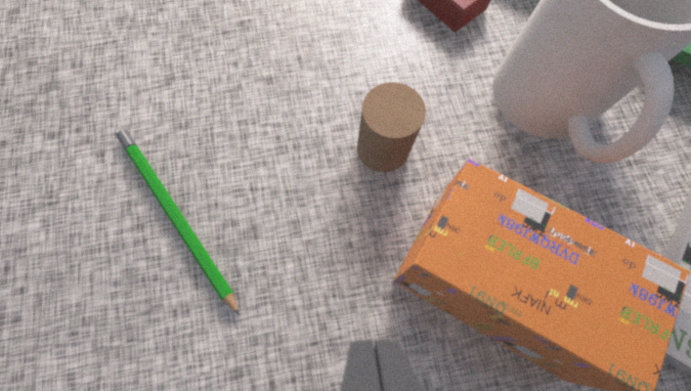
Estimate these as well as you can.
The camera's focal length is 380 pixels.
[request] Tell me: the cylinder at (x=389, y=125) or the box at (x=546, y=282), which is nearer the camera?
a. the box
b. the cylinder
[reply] a
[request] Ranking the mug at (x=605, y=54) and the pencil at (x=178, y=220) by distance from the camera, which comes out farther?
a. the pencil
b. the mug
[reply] a
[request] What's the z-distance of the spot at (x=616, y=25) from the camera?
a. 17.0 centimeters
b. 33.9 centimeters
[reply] a
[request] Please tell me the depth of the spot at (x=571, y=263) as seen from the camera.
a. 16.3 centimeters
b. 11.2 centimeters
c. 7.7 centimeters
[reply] a
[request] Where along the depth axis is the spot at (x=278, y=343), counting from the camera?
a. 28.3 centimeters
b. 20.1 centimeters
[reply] b
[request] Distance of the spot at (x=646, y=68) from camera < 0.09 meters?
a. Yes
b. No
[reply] b
